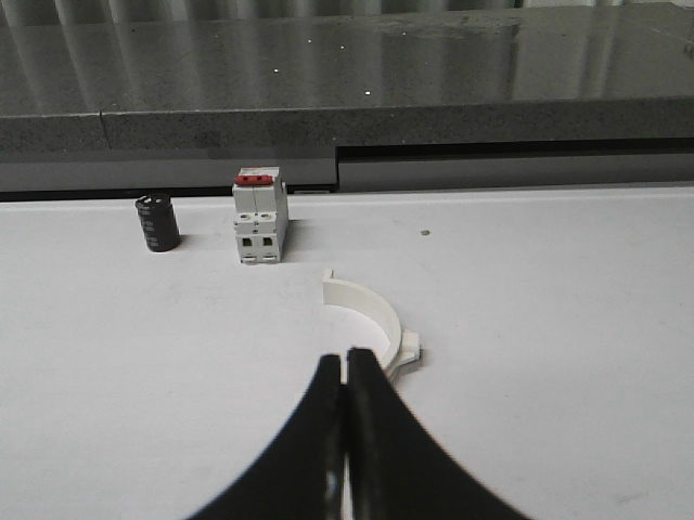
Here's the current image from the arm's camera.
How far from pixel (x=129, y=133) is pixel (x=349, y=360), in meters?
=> Somewhere around 0.494 meters.
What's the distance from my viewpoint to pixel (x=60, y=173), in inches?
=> Roughly 22.6 inches from the viewpoint.
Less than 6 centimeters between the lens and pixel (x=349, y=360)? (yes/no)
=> No
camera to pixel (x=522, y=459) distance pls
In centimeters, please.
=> Looks like 28.3 centimeters.
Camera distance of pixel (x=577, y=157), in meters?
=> About 0.544 meters from the camera.
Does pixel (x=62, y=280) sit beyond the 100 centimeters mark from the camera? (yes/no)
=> No
